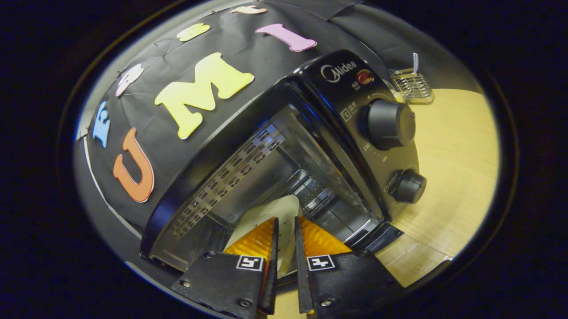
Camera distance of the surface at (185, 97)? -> 390 millimetres
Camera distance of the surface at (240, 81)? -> 425 millimetres
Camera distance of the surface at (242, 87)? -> 431 millimetres
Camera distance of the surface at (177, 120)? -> 400 millimetres
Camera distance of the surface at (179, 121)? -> 403 millimetres
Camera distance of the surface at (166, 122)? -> 382 millimetres
